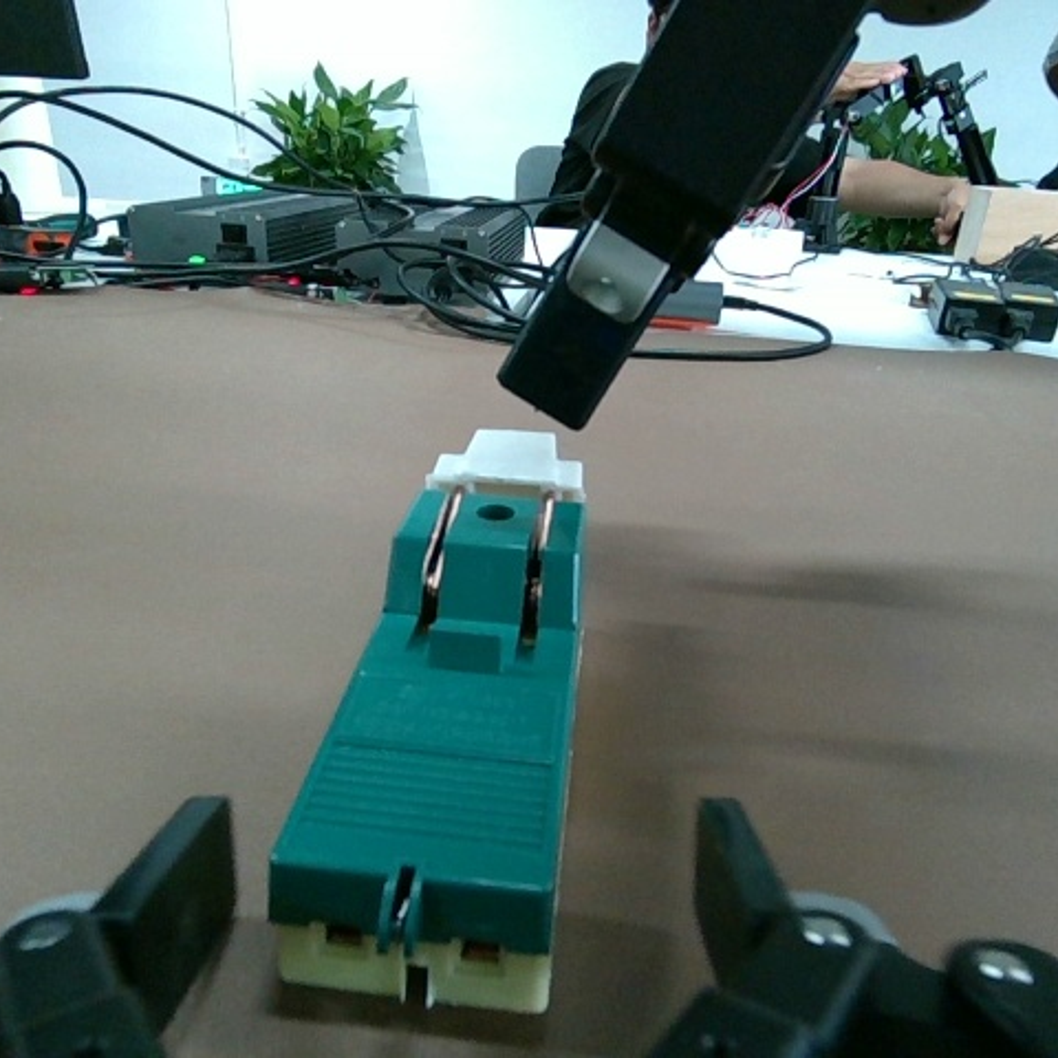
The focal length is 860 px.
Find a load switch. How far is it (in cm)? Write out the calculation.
Position in the image: (466, 706)
Edge pixels: (338, 706), (571, 727)
Span in pixels = √((571 − 338)² + (727 − 706)²) = 234 px
Real span ≈ 4.3 cm
Depth = focal length × real span ÷ span in pixels = 860 × 4.3 ÷ 234 = 15.8 cm
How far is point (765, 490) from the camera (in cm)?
34.5
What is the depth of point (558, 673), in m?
0.171
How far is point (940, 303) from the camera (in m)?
0.716
